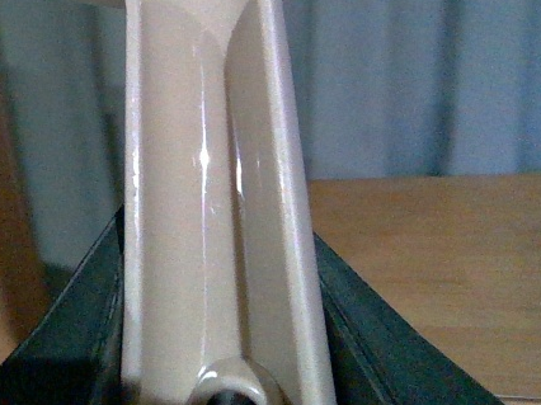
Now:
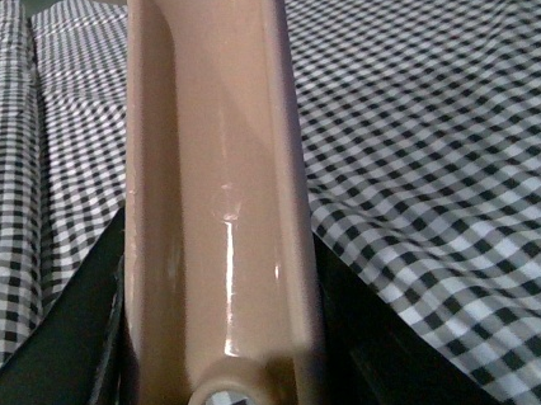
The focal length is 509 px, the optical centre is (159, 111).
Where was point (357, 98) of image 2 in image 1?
hidden
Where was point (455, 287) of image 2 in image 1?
out of view
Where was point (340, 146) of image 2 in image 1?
hidden
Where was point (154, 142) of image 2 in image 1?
moved
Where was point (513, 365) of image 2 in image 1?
out of view
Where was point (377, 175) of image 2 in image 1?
hidden
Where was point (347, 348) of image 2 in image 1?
on the gripper
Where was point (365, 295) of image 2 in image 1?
on the gripper
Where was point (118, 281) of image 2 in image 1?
on the gripper
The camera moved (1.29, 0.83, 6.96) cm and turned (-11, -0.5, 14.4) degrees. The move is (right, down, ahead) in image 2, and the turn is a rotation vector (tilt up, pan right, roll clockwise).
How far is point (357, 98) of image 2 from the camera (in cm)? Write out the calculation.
Same point in image 1: hidden, so can't triangulate
Depth by eye ≈ 58.6 cm
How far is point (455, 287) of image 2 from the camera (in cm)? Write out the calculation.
Same point in image 1: out of view, so can't triangulate
Depth by eye ≈ 34.3 cm
